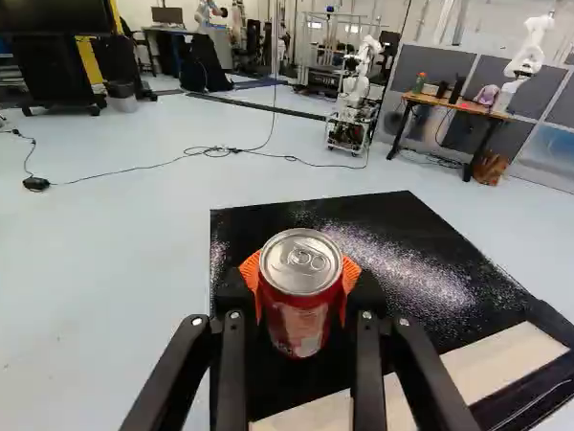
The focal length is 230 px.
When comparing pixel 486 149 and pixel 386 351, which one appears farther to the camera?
pixel 486 149

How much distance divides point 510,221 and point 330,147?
6.664ft

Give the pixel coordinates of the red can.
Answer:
(298, 321)

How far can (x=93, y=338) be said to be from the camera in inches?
38.56

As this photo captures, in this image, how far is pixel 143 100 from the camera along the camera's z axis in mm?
4133

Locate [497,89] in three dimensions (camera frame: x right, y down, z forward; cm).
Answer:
(225.6, -134.8, 227.6)

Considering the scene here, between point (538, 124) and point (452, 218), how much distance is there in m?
1.812

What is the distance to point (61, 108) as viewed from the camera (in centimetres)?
353.4

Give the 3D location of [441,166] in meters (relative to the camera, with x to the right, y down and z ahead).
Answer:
(1.984, -0.626, 2.798)

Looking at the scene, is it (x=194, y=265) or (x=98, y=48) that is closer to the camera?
(x=194, y=265)

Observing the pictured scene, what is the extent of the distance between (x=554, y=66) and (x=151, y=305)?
3996 mm

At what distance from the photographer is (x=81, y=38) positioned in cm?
351.3

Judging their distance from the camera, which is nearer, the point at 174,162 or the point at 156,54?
the point at 174,162

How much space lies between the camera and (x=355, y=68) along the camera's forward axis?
231.2 centimetres

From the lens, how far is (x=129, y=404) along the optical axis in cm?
80.2

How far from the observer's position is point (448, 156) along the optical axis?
9.623ft

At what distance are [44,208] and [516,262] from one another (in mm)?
3339

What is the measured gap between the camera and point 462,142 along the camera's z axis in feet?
9.102
